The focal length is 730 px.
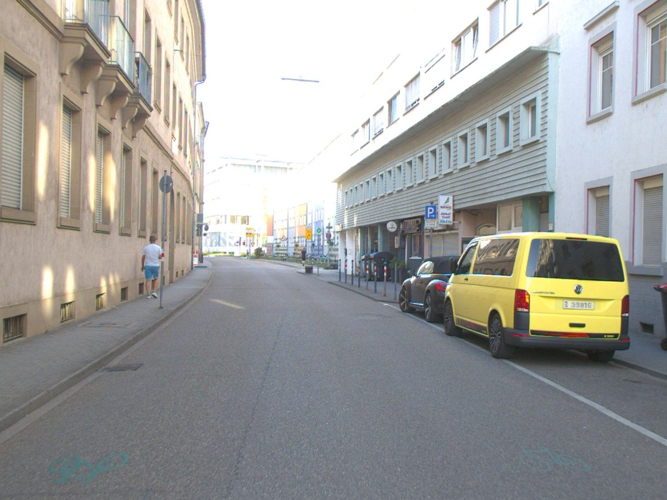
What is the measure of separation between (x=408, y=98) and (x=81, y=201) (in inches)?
870

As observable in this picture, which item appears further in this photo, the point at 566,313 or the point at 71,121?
the point at 71,121

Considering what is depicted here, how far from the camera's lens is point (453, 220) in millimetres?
26530

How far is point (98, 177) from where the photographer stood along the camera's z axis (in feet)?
53.2

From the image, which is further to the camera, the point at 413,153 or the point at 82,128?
the point at 413,153

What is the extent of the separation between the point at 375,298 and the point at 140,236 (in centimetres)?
773

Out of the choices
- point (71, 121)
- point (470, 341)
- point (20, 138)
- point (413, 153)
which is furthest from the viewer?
point (413, 153)

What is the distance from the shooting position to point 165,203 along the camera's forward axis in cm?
2834

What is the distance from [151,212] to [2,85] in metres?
13.6

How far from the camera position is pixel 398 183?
113 feet

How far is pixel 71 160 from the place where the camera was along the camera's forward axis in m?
14.4

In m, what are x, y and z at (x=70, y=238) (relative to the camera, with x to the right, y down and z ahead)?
(-4.87, -0.21, 13.79)

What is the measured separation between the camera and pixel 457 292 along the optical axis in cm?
1360

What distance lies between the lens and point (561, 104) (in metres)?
17.8

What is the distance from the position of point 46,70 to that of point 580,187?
11356mm

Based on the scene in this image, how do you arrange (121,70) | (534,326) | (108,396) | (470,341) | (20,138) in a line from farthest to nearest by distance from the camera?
1. (121,70)
2. (470,341)
3. (20,138)
4. (534,326)
5. (108,396)

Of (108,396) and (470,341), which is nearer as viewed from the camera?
(108,396)

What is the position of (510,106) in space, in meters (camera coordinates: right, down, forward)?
(5.08, -3.94, 20.53)

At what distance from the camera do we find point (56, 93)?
41.5 feet

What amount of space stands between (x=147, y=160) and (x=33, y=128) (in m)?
10.8

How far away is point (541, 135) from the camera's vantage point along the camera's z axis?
18.3 m

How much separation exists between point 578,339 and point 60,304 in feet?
28.9

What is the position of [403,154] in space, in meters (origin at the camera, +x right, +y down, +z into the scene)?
(3.25, -4.24, 33.53)
